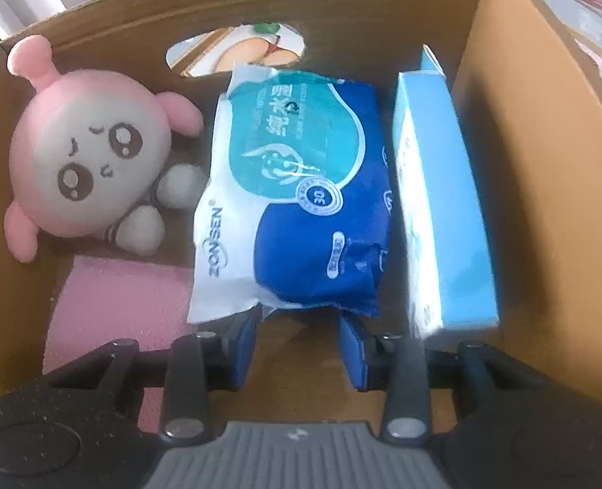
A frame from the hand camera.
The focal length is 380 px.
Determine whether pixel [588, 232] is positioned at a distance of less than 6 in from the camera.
yes
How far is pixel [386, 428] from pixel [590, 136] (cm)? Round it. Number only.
11
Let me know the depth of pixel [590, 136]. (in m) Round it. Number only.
0.10
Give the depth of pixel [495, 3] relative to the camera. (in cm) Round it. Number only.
14
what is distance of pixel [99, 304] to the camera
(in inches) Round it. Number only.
7
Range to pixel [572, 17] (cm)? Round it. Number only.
29
